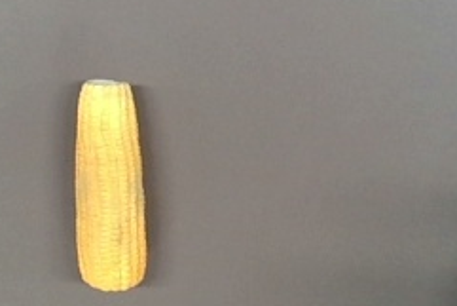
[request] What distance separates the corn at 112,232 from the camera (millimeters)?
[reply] Approximately 524 millimeters.
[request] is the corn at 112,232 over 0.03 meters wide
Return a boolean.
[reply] True
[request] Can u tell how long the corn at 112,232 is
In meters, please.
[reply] close to 0.150 meters
